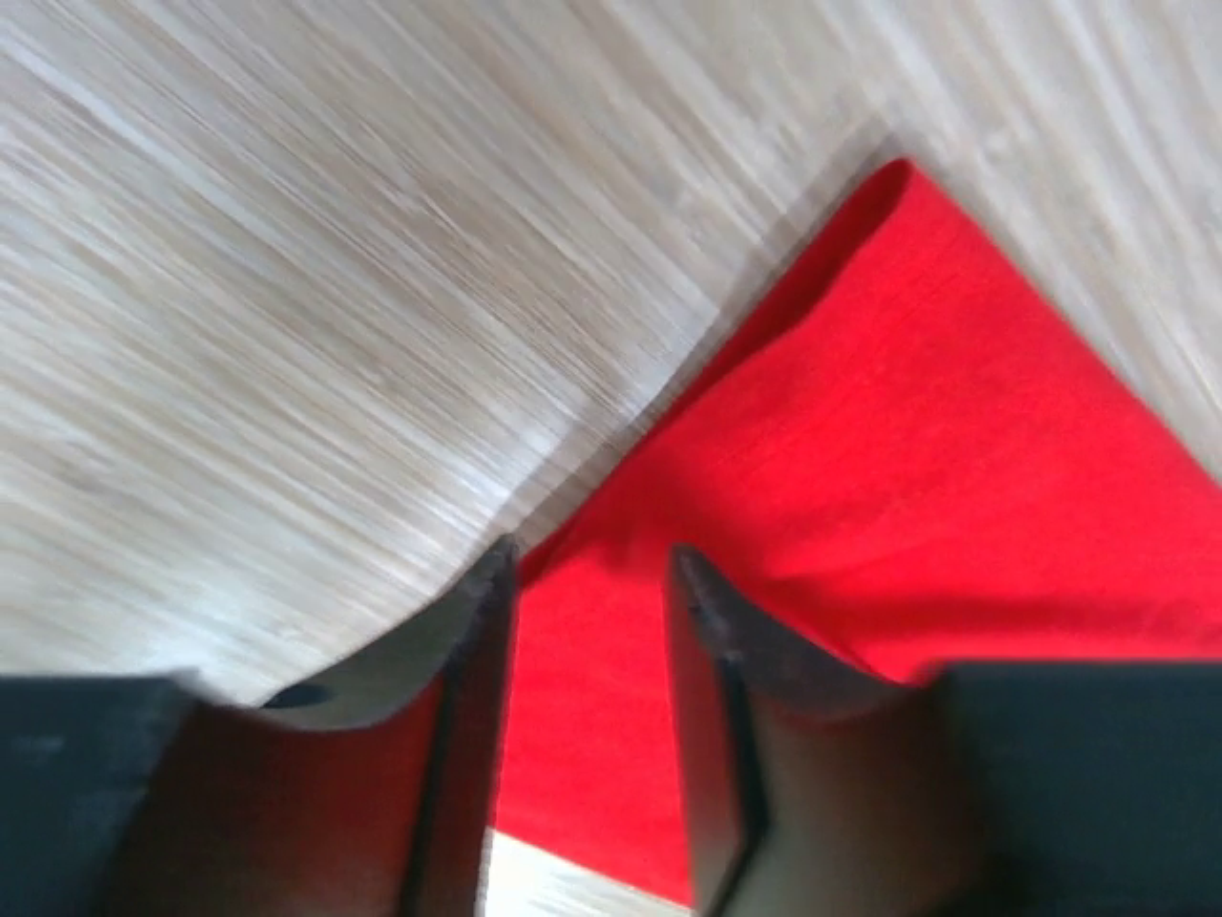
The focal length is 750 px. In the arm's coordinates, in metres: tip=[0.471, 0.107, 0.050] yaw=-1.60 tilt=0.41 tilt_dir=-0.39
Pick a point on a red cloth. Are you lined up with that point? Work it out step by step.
Red cloth: pixel (905, 457)
Going straight down, the gripper lands at: (574, 470)
Offset right in the image ≈ 0.083 m
Offset up in the image ≈ 0.000 m
Image right, in the arm's axes = (cos(yaw), sin(yaw)) = (cos(-1.60), sin(-1.60)) = (-0.029, -1.000)
Image up, in the arm's axes = (-sin(yaw), cos(yaw)) = (1.000, -0.029)
Move = offset right × image right + offset up × image up = 0.083 × (-0.029, -1.000) + 0.000 × (1.000, -0.029) = (-0.002, -0.083) m
Goal = tip + move = (0.471, 0.107) + (-0.002, -0.083) = (0.469, 0.024) m
Distance to move = √((-0.002)² + (-0.083)²) = 0.083 m
Lined up (within 0.02 m)? 0.083 ≥ 0.02, so no
